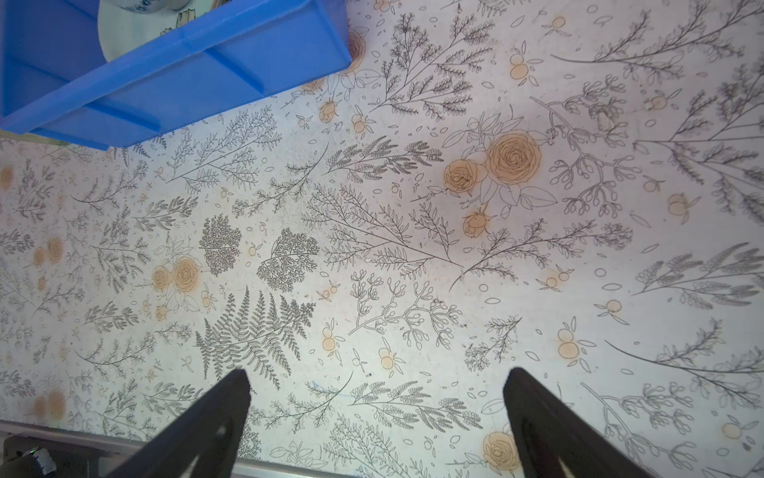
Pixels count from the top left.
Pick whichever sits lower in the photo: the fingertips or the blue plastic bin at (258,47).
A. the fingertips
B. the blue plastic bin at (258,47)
A. the fingertips

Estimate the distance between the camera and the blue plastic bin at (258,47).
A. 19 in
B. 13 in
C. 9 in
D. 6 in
C. 9 in

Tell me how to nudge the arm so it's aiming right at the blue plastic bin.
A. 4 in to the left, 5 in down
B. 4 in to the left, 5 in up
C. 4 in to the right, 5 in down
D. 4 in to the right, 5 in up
B. 4 in to the left, 5 in up

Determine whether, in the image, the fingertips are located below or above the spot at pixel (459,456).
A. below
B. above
B. above

